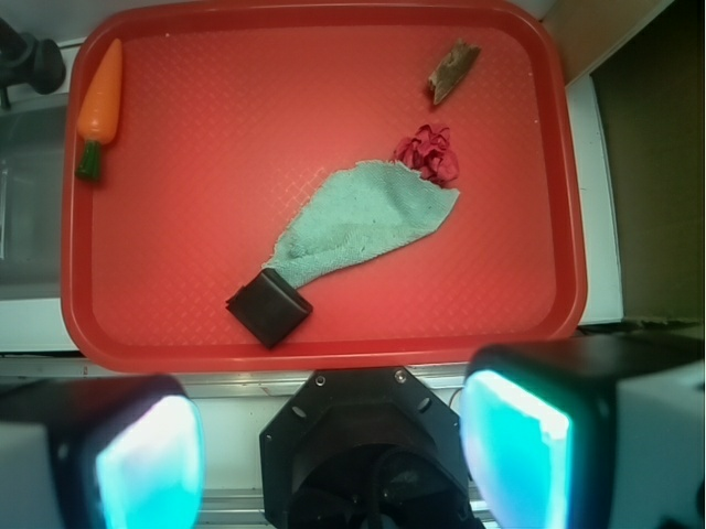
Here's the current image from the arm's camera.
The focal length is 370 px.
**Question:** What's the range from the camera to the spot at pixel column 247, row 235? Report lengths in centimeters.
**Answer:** 29

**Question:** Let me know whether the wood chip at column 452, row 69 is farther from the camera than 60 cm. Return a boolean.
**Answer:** False

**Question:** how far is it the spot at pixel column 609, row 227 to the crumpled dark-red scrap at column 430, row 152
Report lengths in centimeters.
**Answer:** 18

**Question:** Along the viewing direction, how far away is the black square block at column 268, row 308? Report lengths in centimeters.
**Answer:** 27

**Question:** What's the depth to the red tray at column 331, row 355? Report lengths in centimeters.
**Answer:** 28

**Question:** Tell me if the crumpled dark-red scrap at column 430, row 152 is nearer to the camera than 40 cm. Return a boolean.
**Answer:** True

